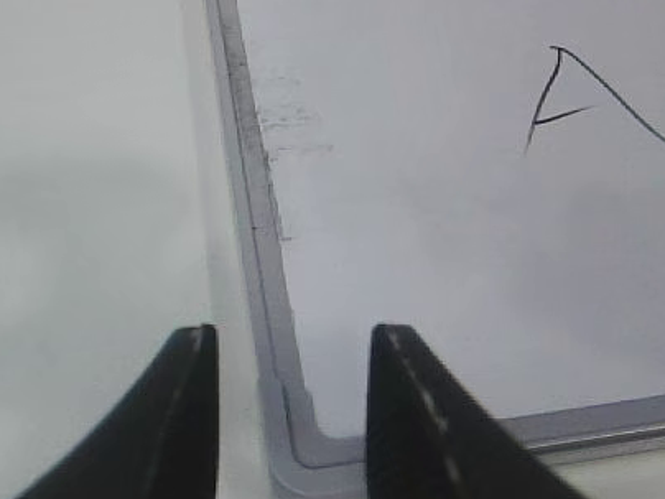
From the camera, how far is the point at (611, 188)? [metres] 0.380 m
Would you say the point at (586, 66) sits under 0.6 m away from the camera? yep
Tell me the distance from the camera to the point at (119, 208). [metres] 0.373 m
